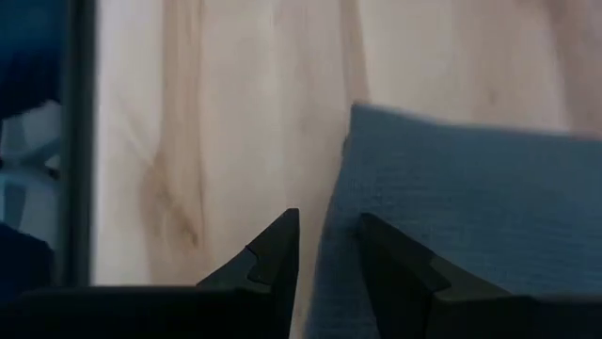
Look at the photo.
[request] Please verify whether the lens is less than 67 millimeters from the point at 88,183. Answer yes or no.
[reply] No
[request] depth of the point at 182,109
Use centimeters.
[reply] About 15.3 centimeters
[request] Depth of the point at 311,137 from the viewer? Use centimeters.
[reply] About 14.6 centimeters
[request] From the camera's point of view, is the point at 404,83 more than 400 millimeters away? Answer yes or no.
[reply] No
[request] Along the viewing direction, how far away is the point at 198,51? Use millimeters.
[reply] About 158 millimeters
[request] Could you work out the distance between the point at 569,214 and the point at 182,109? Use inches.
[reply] About 7.1 inches
